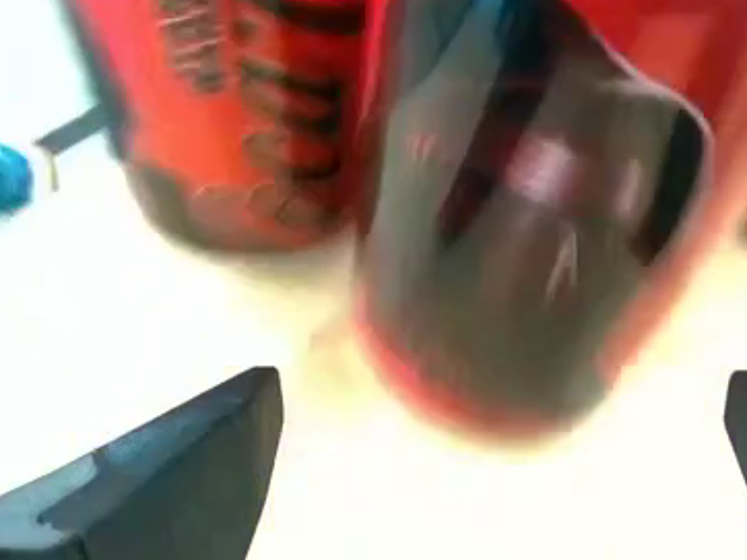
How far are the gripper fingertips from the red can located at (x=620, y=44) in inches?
Around 2.3 in.
